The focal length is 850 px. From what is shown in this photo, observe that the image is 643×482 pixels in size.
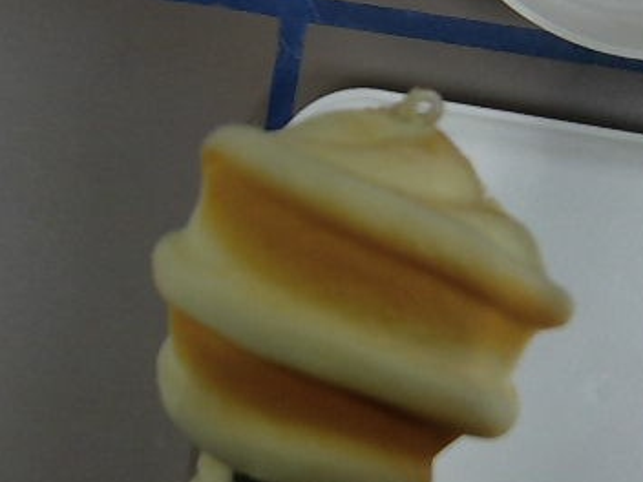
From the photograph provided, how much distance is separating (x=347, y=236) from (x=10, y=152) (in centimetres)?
22.3

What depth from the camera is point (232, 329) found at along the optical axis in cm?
13.2

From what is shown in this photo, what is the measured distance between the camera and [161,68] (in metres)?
0.31

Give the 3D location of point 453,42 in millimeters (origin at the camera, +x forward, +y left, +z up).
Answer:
(323, -50, 75)

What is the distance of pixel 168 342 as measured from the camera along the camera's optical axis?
0.455 feet

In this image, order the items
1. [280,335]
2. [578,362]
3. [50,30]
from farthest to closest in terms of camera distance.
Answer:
1. [578,362]
2. [50,30]
3. [280,335]

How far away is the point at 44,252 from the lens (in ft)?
1.08

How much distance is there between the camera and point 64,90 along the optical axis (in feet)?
1.02

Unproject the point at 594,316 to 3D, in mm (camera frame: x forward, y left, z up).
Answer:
(361, -110, -30)

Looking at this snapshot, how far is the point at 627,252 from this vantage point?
35.4 centimetres

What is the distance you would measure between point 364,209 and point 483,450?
0.869 ft

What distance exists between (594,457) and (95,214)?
0.23 metres

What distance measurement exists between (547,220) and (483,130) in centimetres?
4.5

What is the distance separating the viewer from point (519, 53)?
0.33 metres

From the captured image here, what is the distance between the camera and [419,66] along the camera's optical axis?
324 millimetres

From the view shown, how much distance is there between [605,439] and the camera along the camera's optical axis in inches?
14.90

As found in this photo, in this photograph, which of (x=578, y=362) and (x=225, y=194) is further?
(x=578, y=362)

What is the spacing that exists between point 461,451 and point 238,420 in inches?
10.18

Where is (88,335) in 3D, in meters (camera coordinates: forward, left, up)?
(0.343, 0.095, -0.039)

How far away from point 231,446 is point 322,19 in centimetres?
21.4

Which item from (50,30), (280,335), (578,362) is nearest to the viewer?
(280,335)

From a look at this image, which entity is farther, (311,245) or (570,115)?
(570,115)

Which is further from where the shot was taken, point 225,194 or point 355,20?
point 355,20
